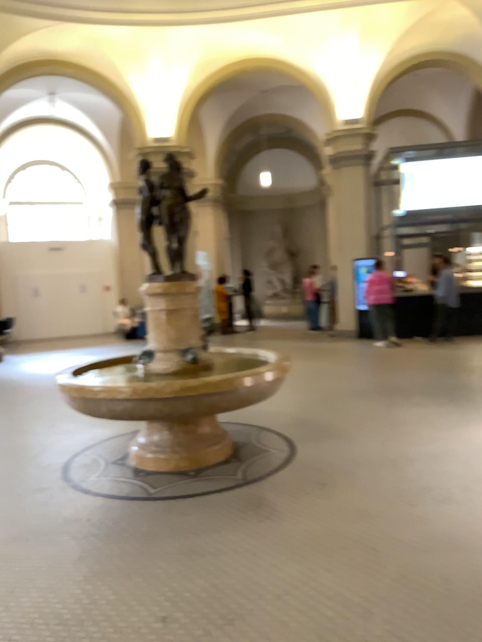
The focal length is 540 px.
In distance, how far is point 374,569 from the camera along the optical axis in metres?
2.69

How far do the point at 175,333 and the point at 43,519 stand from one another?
1686 mm

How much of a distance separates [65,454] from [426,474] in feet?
9.95

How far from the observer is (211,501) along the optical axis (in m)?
3.61

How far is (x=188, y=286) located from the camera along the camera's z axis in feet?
14.8

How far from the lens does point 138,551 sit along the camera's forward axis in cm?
299

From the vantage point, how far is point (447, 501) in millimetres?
3418

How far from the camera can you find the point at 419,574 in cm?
262

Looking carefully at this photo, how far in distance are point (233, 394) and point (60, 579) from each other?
5.25 feet

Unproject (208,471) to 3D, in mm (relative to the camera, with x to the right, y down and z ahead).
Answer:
(-258, 1168, 4148)

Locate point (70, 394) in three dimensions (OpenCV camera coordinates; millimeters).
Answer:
(-1257, 547, 3965)

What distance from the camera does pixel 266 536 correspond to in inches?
121

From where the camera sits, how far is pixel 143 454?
14.1 ft

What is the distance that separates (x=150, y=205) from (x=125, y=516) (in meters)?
2.40

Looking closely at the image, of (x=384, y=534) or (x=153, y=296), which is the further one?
(x=153, y=296)

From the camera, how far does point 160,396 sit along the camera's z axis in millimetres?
3689

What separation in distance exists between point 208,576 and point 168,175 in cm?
313

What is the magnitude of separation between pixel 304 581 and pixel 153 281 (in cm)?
263

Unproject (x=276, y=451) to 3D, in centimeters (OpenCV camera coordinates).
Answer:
(28, 110, 449)
